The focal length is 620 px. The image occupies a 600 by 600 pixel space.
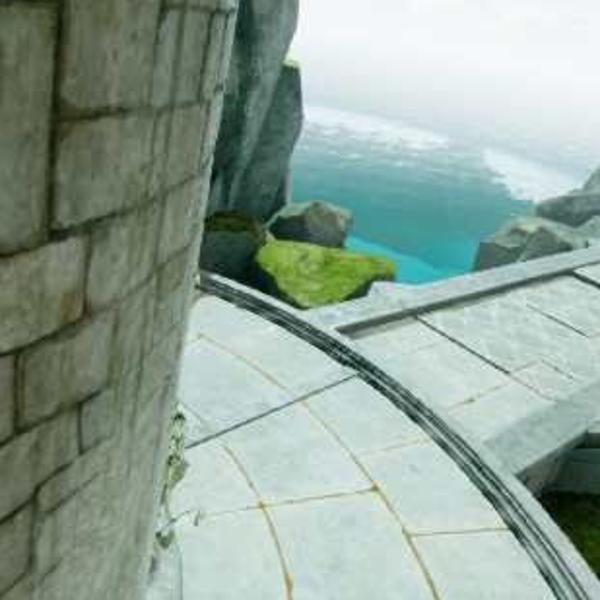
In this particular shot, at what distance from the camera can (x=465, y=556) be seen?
6742mm

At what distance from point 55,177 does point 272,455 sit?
19.4ft

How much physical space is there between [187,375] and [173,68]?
6.48 m

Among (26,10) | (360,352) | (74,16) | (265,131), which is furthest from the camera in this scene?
(265,131)

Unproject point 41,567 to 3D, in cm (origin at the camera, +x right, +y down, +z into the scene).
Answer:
(-115, 118, 274)

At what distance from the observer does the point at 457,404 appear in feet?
31.1

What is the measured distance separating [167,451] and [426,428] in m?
4.84

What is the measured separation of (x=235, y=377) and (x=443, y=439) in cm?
284

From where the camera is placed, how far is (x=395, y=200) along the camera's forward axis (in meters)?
72.5

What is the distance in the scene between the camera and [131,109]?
214 cm

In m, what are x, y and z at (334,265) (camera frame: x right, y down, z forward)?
(0.70, -0.80, 13.60)

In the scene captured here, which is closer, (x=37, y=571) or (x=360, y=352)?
(x=37, y=571)

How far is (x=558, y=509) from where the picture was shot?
941 cm

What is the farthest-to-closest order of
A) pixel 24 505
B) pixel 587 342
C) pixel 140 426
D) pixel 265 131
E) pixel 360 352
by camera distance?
pixel 265 131, pixel 587 342, pixel 360 352, pixel 140 426, pixel 24 505

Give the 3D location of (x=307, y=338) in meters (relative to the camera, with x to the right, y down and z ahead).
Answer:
(0.08, 0.58, 9.98)

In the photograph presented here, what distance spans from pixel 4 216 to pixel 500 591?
6.23 meters

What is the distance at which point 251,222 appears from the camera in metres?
13.9

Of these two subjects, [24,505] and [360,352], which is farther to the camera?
[360,352]

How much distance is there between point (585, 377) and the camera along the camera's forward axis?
1103 centimetres

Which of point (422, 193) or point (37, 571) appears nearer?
point (37, 571)

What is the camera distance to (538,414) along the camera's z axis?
9269 mm

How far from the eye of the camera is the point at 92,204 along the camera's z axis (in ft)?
7.07

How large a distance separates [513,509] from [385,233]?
40.1 metres
